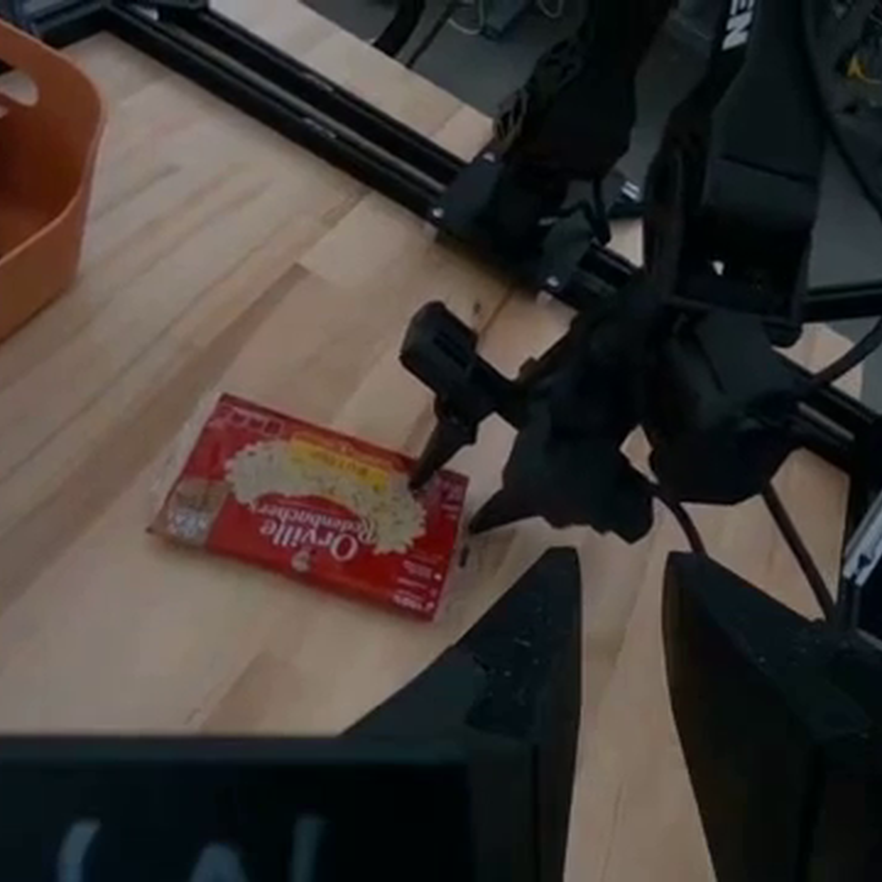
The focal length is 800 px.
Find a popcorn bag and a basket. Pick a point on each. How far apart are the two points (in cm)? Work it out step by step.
Popcorn bag: pixel (292, 501), depth ≈ 46.5 cm
Basket: pixel (30, 148), depth ≈ 46.4 cm
Difference in the image plane ≈ 26.1 cm
Depth difference = 46.5 - 46.4 = 0.1 cm
Distance = sqrt(difference in the image plane^2 + depth difference^2) = sqrt(26.1^2 + 0.1^2) = 26.1 cm
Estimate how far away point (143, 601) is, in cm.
40.6
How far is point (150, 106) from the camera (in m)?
0.608
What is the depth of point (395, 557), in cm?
47.3
